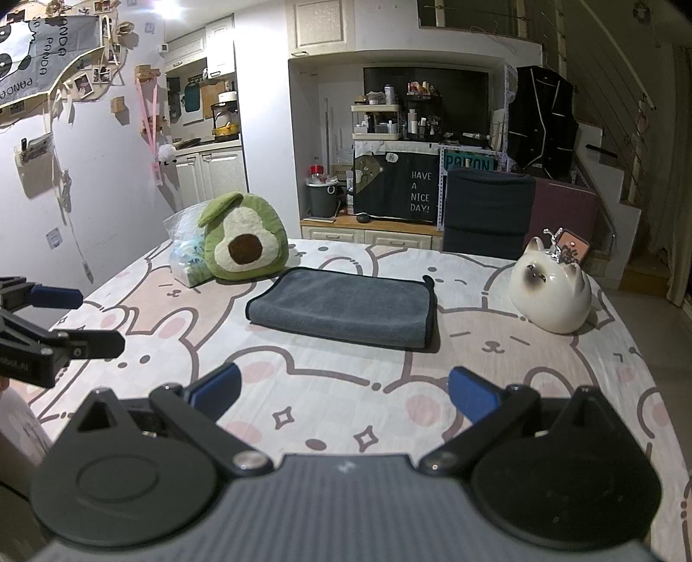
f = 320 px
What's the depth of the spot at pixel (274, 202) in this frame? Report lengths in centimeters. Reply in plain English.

The camera sees the spot at pixel (274, 202) at a depth of 243.3 centimeters.

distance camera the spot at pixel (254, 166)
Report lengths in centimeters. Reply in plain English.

The spot at pixel (254, 166) lies at roughly 230.7 centimeters from the camera.

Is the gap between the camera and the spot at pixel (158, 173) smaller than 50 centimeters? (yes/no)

no

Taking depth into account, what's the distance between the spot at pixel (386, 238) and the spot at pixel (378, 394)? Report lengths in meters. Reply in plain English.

The distance from the spot at pixel (386, 238) to the spot at pixel (378, 394) is 2.016 meters.

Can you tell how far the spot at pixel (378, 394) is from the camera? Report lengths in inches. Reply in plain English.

From where the picture was taken, the spot at pixel (378, 394) is about 15.6 inches away.

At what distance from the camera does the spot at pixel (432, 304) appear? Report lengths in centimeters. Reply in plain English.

Relative to the camera, the spot at pixel (432, 304) sits at a depth of 54.4 centimeters.

